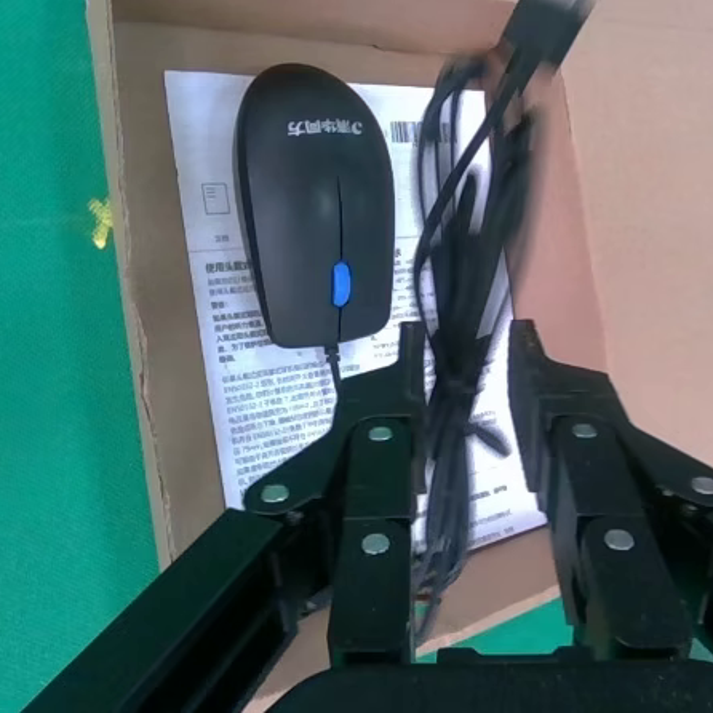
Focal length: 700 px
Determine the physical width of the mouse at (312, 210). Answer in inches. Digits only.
2.2
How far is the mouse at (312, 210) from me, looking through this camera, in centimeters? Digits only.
24.1
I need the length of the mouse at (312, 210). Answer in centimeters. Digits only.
10.2
